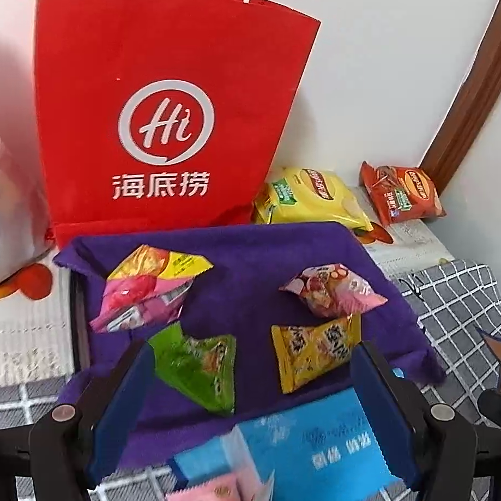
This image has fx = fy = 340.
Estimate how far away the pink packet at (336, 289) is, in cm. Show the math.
Actual span ≈ 5.7 cm
Endpoints: (318, 316), (351, 270)
Span in the image = sqrt((351 - 318)^2 + (316 - 270)^2) = 57 px
Depth = focal length * actual span / span in the image = 340 * 5.7 / 57 = 34.0 cm
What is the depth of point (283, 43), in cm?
24.0
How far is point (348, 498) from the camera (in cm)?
17.7
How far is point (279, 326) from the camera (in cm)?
32.9
